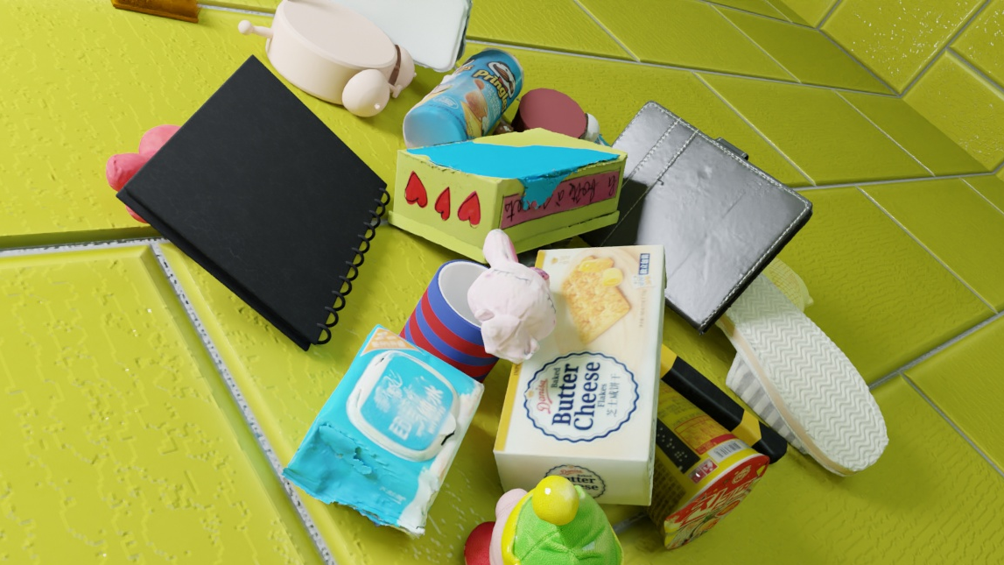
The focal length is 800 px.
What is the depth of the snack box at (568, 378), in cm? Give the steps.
Edge pixels: (618, 247), (600, 503)
Real size ≈ 19.1 cm
Size in pixels = √((618 - 600)² + (503 - 247)²) = 257 px
Depth = focal length · real size / size in pixels = 800 · 19.1 / 257 = 59.5 cm
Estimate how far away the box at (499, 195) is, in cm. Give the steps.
Edge pixels: (388, 215), (622, 177)
Real size ≈ 22.4 cm
Size in pixels = √((622 - 388)² + (215 - 177)²) = 237 px
Depth = focal length · real size / size in pixels = 800 · 22.4 / 237 = 75.6 cm
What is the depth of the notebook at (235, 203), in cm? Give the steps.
Edge pixels: (146, 161), (331, 335)
Real size ≈ 19.7 cm
Size in pixels = √((331 - 146)² + (335 - 161)²) = 254 px
Depth = focal length · real size / size in pixels = 800 · 19.7 / 254 = 62.0 cm
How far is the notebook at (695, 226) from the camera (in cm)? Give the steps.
Edge pixels: (615, 139), (770, 262)
Real size ≈ 20.0 cm
Size in pixels = √((770 - 615)² + (262 - 139)²) = 198 px
Depth = focal length · real size / size in pixels = 800 · 20.0 / 198 = 80.8 cm
